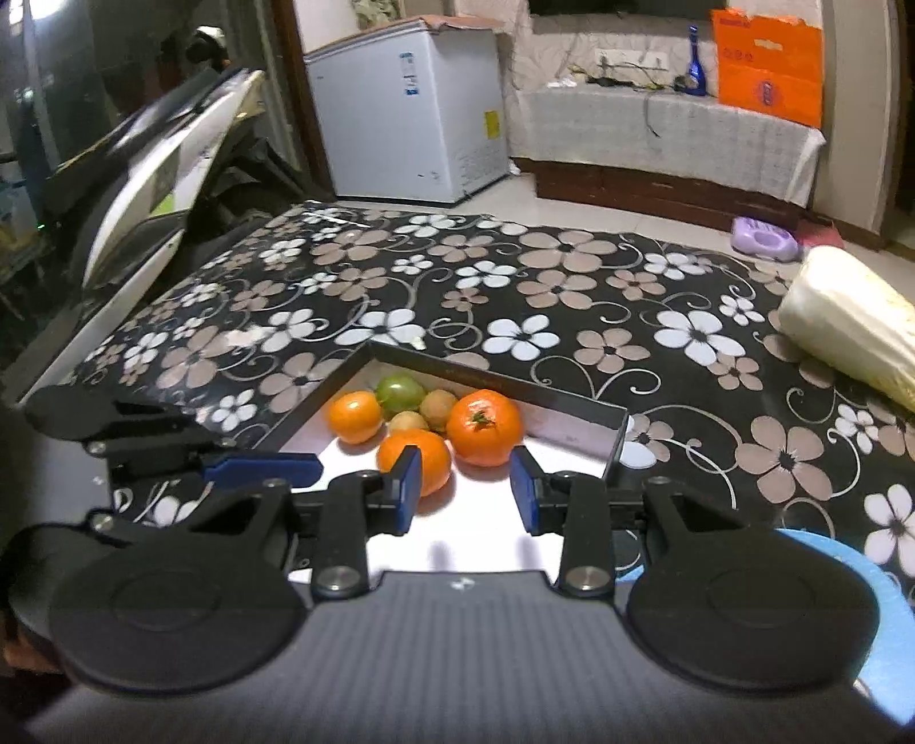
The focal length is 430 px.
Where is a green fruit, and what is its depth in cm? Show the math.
Position in the image: (398, 394)
Endpoints: (377, 400), (421, 387)
Span in the image = √((421 − 377)² + (400 − 387)²) = 46 px
Real span ≈ 2.9 cm
Distance from the camera = focal length × real span ÷ span in the image = 430 × 2.9 ÷ 46 = 27.1 cm
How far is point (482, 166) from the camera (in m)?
1.911
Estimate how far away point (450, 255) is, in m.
0.454
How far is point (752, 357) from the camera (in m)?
0.269
